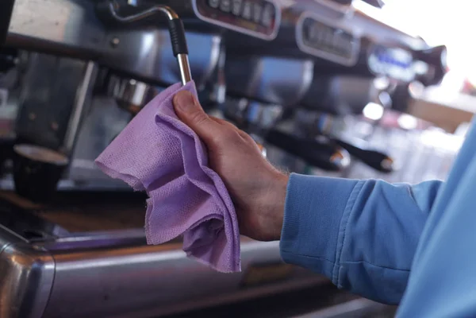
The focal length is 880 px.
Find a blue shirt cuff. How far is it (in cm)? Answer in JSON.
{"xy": [316, 222], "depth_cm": 104.1}
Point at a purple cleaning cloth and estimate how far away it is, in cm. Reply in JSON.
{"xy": [175, 184], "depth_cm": 98.5}
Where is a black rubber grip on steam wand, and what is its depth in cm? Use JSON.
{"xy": [178, 36], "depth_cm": 108.1}
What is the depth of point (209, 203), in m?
0.99
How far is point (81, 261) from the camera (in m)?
1.10
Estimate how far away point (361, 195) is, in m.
1.04
